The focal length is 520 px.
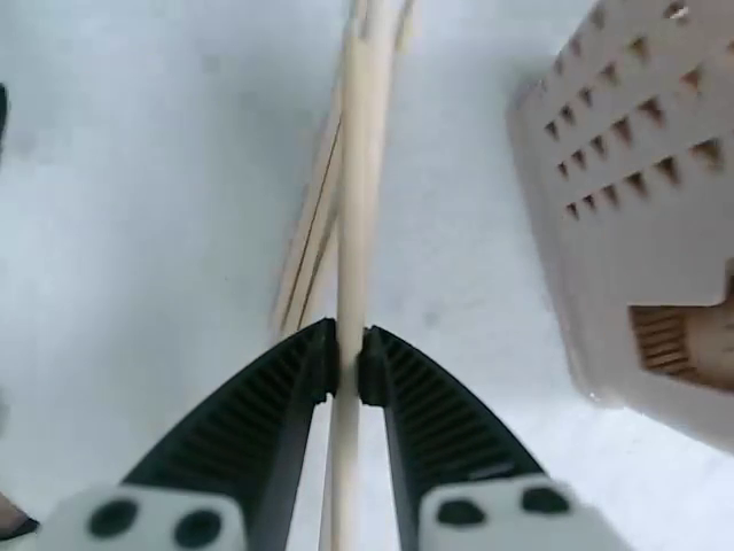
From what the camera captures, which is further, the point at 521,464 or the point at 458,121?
the point at 458,121

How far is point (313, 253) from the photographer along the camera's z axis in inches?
8.49

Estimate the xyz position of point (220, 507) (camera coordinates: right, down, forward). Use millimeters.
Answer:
(-22, 33, 74)

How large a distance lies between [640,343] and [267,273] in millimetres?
142

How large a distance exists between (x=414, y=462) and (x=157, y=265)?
0.165 meters

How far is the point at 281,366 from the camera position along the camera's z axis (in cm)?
11.6

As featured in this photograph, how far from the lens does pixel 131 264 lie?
217 millimetres

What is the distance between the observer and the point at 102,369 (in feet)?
0.710

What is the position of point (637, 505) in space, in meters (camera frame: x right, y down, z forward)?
(0.108, 0.096, 0.217)

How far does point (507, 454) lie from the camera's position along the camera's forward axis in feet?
0.293

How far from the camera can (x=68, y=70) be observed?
0.217m

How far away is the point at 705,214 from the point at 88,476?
23.8cm

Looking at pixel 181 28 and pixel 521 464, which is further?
pixel 181 28

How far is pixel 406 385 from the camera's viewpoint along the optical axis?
0.371 feet

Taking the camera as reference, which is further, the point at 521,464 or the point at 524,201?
the point at 524,201

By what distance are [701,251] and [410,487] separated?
3.58 inches

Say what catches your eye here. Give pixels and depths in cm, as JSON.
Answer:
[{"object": "basket", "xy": [641, 195], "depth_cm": 14.3}]

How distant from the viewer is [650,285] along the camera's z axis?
0.151m
